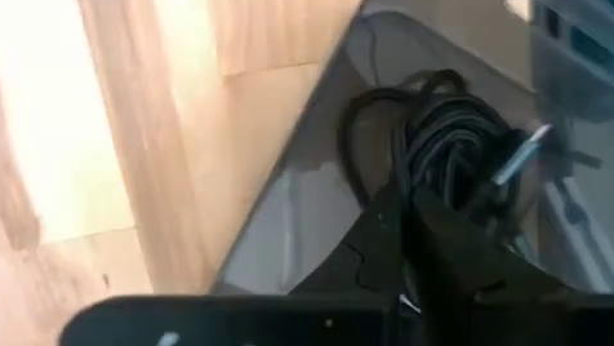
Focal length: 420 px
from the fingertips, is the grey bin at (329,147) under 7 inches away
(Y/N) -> Y
